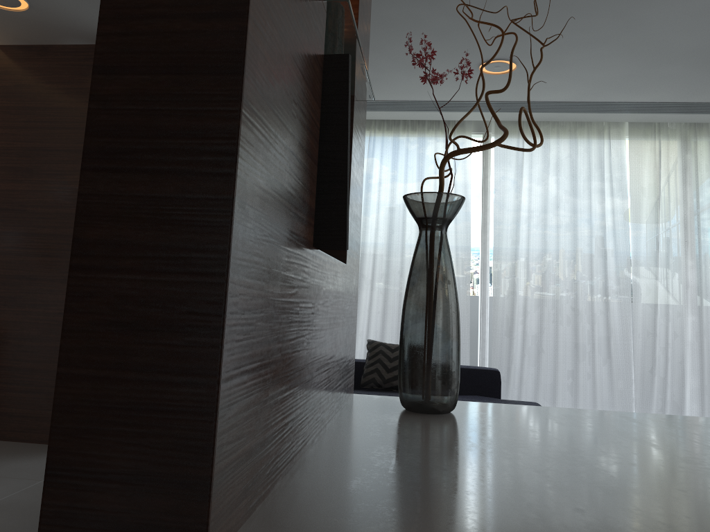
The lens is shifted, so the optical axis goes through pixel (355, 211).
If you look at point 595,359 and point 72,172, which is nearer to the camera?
point 72,172

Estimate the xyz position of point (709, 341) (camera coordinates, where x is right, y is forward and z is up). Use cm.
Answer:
(284, 490, -104)

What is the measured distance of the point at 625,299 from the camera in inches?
197

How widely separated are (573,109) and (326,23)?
15.0 feet

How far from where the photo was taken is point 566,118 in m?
5.15

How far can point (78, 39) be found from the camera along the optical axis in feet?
13.2

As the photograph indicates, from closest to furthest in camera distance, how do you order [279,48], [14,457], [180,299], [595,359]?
[180,299], [279,48], [14,457], [595,359]

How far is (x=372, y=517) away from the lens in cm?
46

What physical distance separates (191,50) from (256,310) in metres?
0.19

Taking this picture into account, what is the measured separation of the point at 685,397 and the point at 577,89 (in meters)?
2.56

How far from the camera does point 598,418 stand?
97cm

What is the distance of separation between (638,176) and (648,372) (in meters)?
1.60

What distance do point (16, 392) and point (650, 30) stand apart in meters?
4.34

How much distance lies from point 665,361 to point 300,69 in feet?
16.9

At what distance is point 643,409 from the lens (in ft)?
15.9

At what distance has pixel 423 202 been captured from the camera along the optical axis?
446 cm

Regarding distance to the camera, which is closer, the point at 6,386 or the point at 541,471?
the point at 541,471

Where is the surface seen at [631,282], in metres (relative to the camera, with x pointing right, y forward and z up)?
(2.27, 5.01, -0.58)

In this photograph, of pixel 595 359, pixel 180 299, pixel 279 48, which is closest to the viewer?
pixel 180 299

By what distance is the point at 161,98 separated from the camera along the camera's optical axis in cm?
41

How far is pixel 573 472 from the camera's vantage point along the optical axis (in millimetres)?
626

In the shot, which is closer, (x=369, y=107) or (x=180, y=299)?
(x=180, y=299)

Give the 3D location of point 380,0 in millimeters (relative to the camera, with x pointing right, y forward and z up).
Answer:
(137, 3308, 1141)
